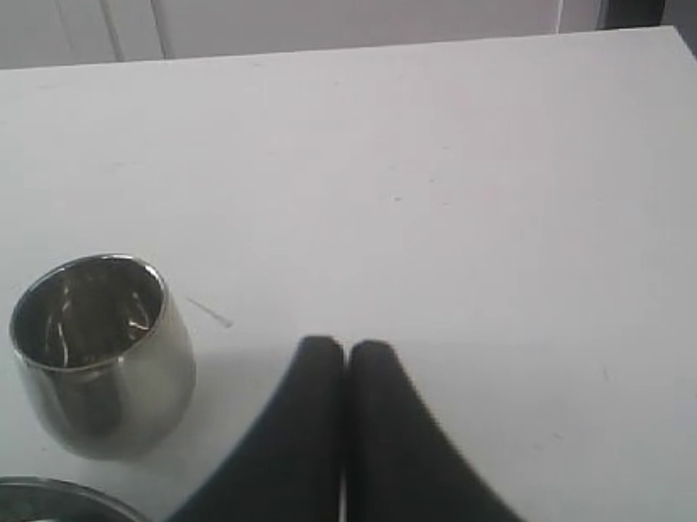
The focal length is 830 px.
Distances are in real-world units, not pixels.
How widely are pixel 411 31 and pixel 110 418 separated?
0.851 metres

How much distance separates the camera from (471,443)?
1.347 ft

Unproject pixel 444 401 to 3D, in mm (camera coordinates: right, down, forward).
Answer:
(48, 70, 429)

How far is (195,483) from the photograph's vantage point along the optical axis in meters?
0.403

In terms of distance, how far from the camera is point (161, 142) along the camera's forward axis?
60.3 cm

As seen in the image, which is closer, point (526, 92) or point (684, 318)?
point (684, 318)

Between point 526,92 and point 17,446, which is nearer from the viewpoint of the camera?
point 17,446

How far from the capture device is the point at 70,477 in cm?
40.9

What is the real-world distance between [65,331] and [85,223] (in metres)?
0.156

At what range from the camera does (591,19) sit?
1070 millimetres

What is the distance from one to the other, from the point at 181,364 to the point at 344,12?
80.4 centimetres

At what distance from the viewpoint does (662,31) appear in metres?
0.678

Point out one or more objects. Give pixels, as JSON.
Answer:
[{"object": "cup", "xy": [105, 348]}]

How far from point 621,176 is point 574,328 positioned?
141 mm

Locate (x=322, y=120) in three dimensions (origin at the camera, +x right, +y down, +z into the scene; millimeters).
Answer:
(-20, -104, 612)

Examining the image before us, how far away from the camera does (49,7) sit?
1.132 m

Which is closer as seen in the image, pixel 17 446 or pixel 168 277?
pixel 17 446

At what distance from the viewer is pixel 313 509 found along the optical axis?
0.078m
